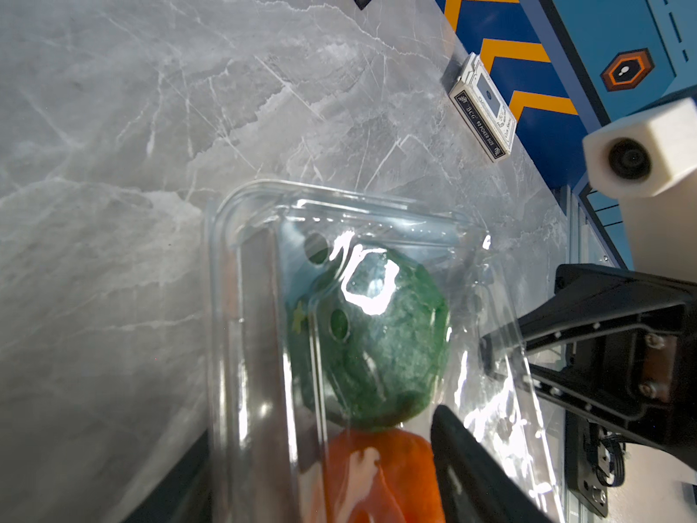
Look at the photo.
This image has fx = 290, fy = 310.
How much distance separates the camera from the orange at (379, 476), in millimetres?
Roughly 107 mm.
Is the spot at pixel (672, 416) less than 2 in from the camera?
No
